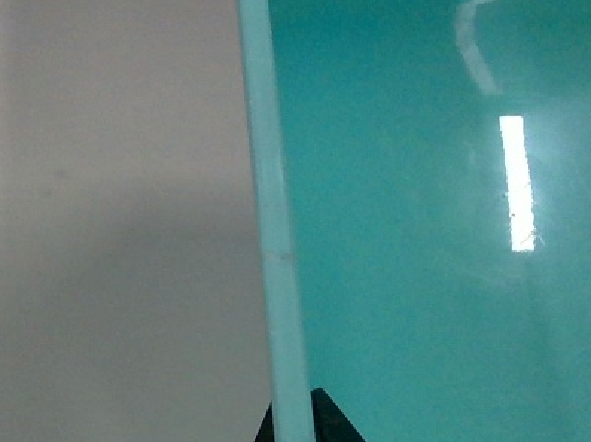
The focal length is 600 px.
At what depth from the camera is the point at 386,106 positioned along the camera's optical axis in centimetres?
18.9

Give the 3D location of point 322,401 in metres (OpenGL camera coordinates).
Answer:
(0.004, -0.027, -0.088)

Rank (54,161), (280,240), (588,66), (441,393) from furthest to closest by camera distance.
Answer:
(54,161) → (588,66) → (441,393) → (280,240)

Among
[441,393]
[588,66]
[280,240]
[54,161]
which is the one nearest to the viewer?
[280,240]

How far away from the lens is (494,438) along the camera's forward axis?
0.16 meters

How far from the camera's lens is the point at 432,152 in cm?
18.6

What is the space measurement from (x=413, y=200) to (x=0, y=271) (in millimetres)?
165

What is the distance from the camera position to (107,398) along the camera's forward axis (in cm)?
22.3

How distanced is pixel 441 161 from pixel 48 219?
0.530 feet

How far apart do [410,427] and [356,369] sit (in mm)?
20

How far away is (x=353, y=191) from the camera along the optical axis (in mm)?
179

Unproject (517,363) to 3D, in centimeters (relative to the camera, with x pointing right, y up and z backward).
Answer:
(6.0, -3.9, -16.9)

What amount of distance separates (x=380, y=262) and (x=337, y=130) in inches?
1.64

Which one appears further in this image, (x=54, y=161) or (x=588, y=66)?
(x=54, y=161)

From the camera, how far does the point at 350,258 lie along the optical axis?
0.17 meters

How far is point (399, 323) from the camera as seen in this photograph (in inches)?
6.58

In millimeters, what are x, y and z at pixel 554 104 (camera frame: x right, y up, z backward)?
(79, 35, -197)

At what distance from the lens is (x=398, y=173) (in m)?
0.18

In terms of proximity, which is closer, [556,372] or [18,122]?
[556,372]

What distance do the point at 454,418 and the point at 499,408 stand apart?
1.3cm

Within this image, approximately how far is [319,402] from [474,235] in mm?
106

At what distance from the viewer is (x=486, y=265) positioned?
17.7 cm

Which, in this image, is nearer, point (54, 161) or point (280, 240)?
point (280, 240)
